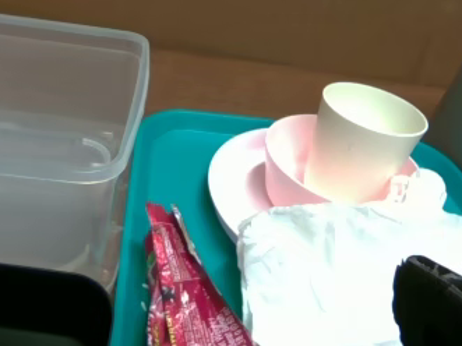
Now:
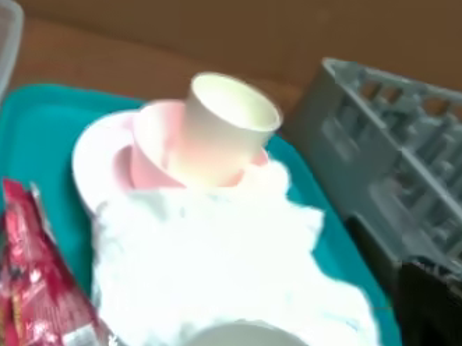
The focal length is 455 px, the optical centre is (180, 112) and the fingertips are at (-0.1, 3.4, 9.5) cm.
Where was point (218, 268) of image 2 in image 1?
[376, 289]
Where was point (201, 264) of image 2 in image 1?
[357, 284]
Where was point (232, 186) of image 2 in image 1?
[381, 199]
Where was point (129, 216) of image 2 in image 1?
[273, 235]
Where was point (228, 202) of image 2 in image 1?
[380, 217]
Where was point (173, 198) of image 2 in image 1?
[319, 215]
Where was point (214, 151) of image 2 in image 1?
[354, 162]
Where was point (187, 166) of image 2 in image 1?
[326, 180]
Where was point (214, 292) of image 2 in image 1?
[374, 315]
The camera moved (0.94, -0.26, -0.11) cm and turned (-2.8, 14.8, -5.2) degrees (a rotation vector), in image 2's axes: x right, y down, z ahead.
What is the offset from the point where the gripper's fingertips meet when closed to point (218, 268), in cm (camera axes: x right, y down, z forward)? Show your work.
In image 1: (376, 289)
Lens distortion: small, but the point shifts too little to triangulate reliably
Depth by eye ≈ 27.8 cm
Right of the camera = (x - centre x) × depth / focal length = (218 - 180) × 27.8 / 455 = 2.3 cm
Down from the camera = (y - centre y) × depth / focal length = (268 - 112) × 27.8 / 455 = 9.5 cm
From the fingertips = (right, down, depth) - fingertips = (2.3, 9.5, 27.8) - (-0.1, 3.4, 9.5) = (2.4, 6.1, 18.3) cm
Would the fingertips close on that exact spot? no
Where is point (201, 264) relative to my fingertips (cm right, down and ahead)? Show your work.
In image 1: (357, 284)
Lens distortion: small, but the point shifts too little to triangulate reliably
Depth by eye ≈ 27.7 cm
Right of the camera = (x - centre x) × depth / focal length = (201 - 180) × 27.7 / 455 = 1.3 cm
Down from the camera = (y - centre y) × depth / focal length = (264 - 112) × 27.7 / 455 = 9.3 cm
From the fingertips = (right, down, depth) - fingertips = (1.3, 9.3, 27.7) - (-0.1, 3.4, 9.5) = (1.4, 5.9, 18.2) cm
Would the fingertips close on that exact spot? no
